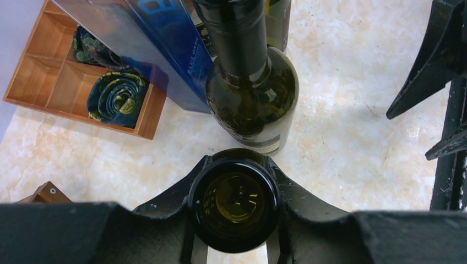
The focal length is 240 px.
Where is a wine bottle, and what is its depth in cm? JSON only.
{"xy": [251, 84], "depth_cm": 14.8}
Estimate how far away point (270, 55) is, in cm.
15.5
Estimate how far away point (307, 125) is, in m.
0.36
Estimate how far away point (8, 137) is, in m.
0.44
